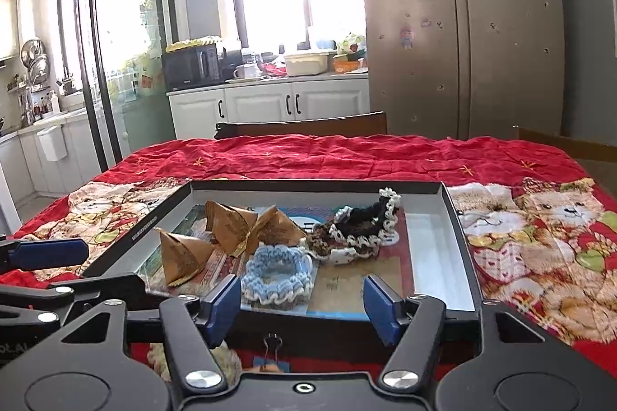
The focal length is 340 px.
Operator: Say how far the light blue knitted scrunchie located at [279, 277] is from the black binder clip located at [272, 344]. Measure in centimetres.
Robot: 7.0 centimetres
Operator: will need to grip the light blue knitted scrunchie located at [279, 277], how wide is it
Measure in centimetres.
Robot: 5.6 centimetres
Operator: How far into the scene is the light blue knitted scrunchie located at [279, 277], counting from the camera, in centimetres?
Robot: 27.0 centimetres
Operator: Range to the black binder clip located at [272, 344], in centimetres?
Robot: 20.8 centimetres
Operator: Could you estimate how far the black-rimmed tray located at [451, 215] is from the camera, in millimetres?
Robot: 306 millimetres
